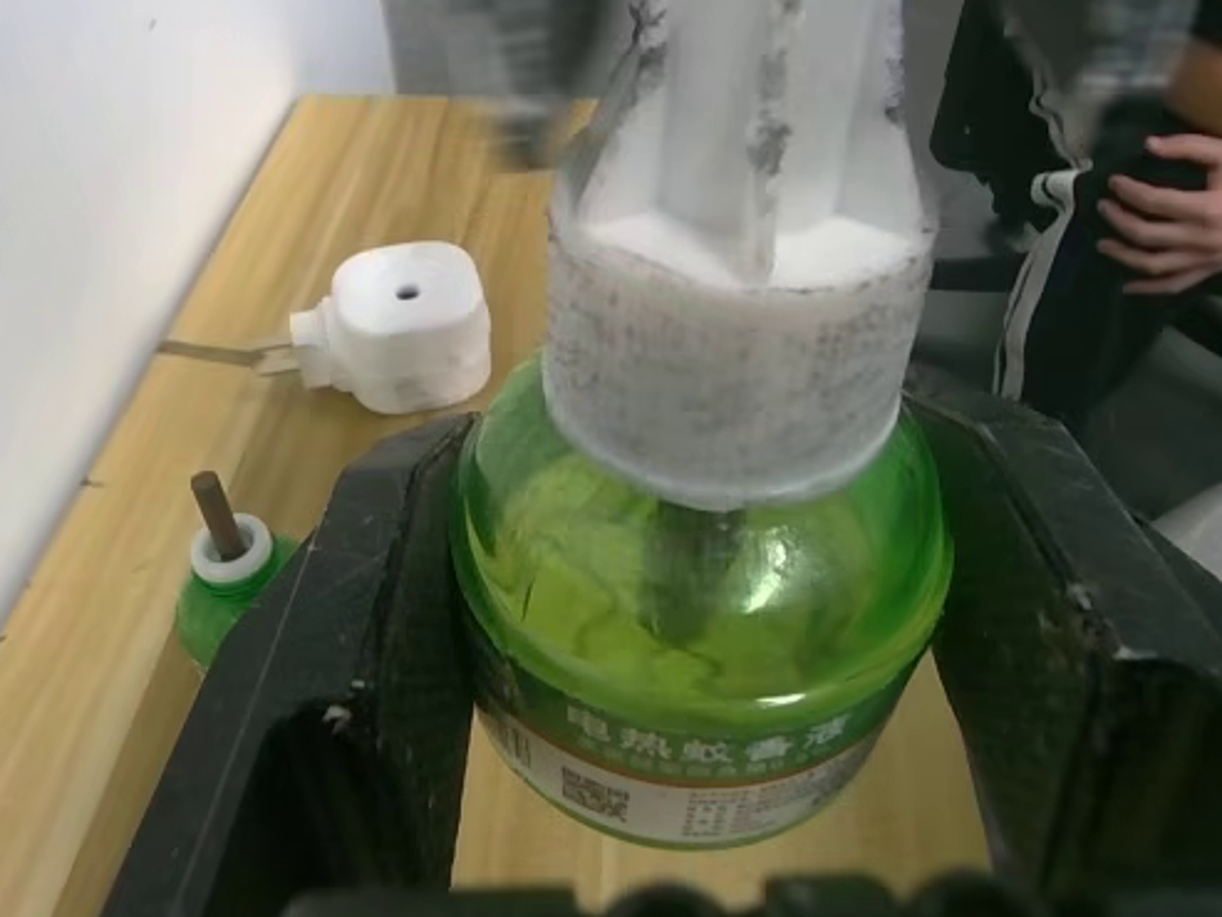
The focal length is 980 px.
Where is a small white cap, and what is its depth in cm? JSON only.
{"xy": [400, 335], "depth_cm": 32.7}
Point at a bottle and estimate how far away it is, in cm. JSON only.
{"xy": [702, 556], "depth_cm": 6.6}
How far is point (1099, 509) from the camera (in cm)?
6.9
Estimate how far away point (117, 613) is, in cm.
29.3
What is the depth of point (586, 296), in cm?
6.2
